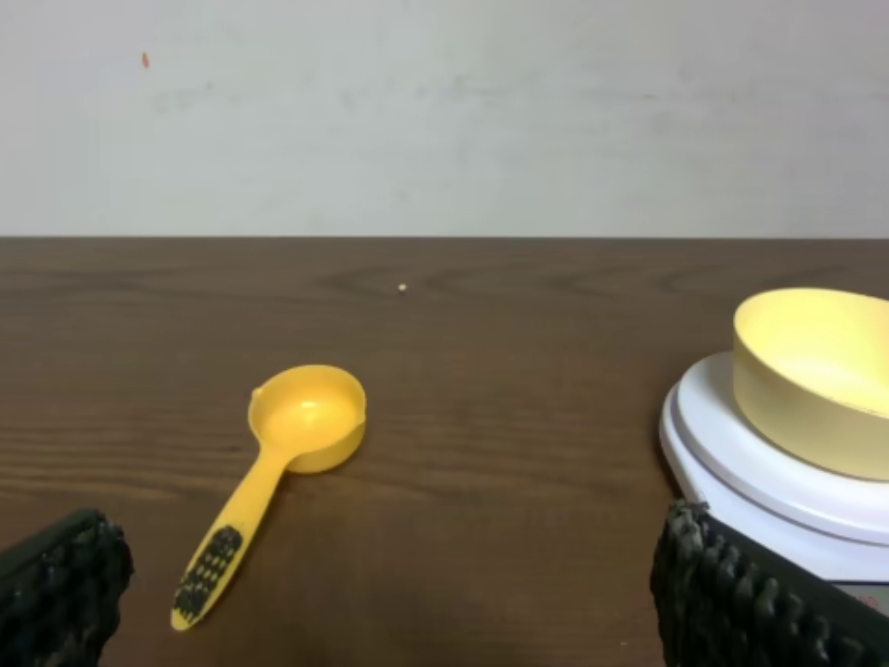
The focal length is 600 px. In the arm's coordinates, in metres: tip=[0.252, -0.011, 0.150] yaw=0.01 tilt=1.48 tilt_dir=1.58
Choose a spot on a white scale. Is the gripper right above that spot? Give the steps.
White scale: pixel (882, 536)
Going straight down, the gripper lands: below the picture
Offset right in the picture ~ 0.215 m
Offset up in the picture ~ 0.113 m
Picture right, in the arm's axes = (cos(yaw), sin(yaw)) = (cos(0.01), sin(0.01)) = (1.000, 0.010)
Picture up, in the arm's axes = (-sin(yaw), cos(yaw)) = (-0.010, 1.000)
Move = offset right * picture right + offset up * picture up = 0.215 * (1.000, 0.010) + 0.113 * (-0.010, 1.000) = (0.214, 0.115) m
Target = tip + move = (0.252, -0.011) + (0.214, 0.115) = (0.466, 0.104) m
Distance to move = sqrt(0.214**2 + 0.115**2) = 0.243 m
Lined up (within 0.02 m)? 0.243 >= 0.02, so no
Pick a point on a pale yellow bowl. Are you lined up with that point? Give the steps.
Pale yellow bowl: pixel (858, 371)
Going straight down, the gripper lands: below the picture
Offset right in the picture ~ 0.261 m
Offset up in the picture ~ 0.210 m
Picture right, in the arm's axes = (cos(yaw), sin(yaw)) = (cos(0.01), sin(0.01)) = (1.000, 0.010)
Picture up, in the arm's axes = (-sin(yaw), cos(yaw)) = (-0.010, 1.000)
Move = offset right * picture right + offset up * picture up = 0.261 * (1.000, 0.010) + 0.210 * (-0.010, 1.000) = (0.259, 0.213) m
Target = tip + move = (0.252, -0.011) + (0.259, 0.213) = (0.511, 0.202) m
Distance to move = sqrt(0.259**2 + 0.213**2) = 0.335 m
Lined up (within 0.02 m)? 0.335 >= 0.02, so no
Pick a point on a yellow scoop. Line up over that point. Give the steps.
Yellow scoop: pixel (306, 415)
Going straight down, the gripper lands: below the picture
Offset right in the picture ~ -0.049 m
Offset up in the picture ~ 0.213 m
Picture right, in the arm's axes = (cos(yaw), sin(yaw)) = (cos(0.01), sin(0.01)) = (1.000, 0.010)
Picture up, in the arm's axes = (-sin(yaw), cos(yaw)) = (-0.010, 1.000)
Move = offset right * picture right + offset up * picture up = -0.049 * (1.000, 0.010) + 0.213 * (-0.010, 1.000) = (-0.051, 0.213) m
Target = tip + move = (0.252, -0.011) + (-0.051, 0.213) = (0.201, 0.202) m
Distance to move = sqrt((-0.051)**2 + 0.213**2) = 0.219 m
Lined up before the move (within 0.02 m)? 0.219 >= 0.02, so no
